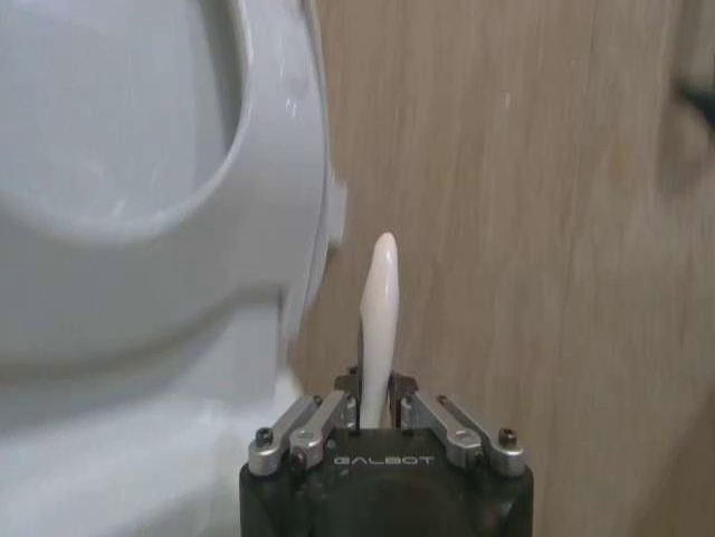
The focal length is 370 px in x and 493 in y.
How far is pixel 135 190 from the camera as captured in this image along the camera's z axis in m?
0.281

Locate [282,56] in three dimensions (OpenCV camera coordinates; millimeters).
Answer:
(-70, -147, 331)

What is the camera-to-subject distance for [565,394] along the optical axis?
47.6cm

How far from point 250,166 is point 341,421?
0.631 ft

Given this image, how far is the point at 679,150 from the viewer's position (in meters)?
0.416

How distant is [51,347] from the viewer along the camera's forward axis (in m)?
0.217

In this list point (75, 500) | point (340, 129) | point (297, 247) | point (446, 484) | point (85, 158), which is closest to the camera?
point (446, 484)

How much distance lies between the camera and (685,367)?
1.331ft

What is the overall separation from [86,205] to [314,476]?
0.782ft

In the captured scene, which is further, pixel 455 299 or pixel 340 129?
pixel 340 129

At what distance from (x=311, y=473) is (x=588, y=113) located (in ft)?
1.687

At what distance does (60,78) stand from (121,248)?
115mm

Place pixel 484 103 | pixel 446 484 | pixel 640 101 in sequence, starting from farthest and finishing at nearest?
pixel 484 103 > pixel 640 101 > pixel 446 484

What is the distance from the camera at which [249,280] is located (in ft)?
1.034

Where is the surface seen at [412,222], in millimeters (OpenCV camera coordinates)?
(93, -66, 630)

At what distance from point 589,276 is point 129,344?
20.04 inches

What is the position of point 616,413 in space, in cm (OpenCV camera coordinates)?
(31.7, 13.0, 44.2)

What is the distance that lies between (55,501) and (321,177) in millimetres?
266

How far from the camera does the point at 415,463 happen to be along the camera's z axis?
0.127 meters

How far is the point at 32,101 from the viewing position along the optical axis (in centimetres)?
24.7

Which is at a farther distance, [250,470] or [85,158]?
[85,158]

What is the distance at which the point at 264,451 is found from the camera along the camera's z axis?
0.128 meters
